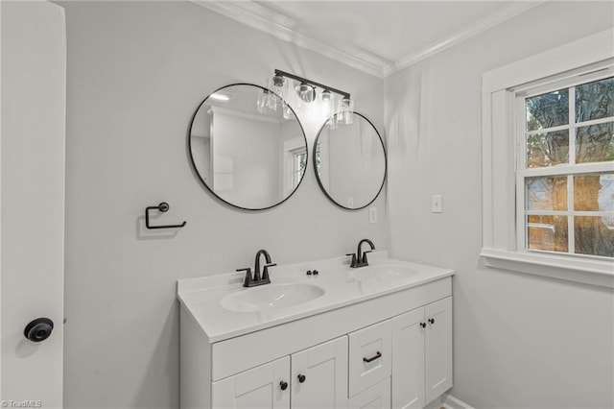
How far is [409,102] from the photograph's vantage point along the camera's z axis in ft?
7.29

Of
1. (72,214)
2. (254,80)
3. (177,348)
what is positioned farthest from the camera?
(254,80)

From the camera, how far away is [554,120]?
5.30 ft

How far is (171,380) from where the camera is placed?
1.48 metres

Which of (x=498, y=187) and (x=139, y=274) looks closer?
(x=139, y=274)

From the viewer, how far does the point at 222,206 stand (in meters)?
1.64

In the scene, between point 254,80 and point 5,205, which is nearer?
point 5,205

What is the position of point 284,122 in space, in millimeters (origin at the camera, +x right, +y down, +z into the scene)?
(-140, -510, 1863)

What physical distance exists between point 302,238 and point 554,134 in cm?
152

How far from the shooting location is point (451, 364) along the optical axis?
1.94 m

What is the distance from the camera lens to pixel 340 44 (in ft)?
6.75

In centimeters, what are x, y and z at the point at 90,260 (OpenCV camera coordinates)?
(-94, 24, 130)

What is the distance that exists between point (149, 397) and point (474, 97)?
242 cm

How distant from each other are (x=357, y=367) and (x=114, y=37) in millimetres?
1905

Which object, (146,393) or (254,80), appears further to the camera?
(254,80)

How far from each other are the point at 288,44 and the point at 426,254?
1.69 meters

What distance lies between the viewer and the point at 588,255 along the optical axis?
148 centimetres

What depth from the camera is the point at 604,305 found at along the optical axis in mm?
1389

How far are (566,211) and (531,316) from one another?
1.92ft

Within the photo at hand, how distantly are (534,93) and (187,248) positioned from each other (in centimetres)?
206

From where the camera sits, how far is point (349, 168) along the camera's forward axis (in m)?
2.18

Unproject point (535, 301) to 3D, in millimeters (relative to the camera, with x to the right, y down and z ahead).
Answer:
(1225, 521, 1604)

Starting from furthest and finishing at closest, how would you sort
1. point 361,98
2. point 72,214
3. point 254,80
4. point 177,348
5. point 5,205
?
point 361,98, point 254,80, point 177,348, point 72,214, point 5,205
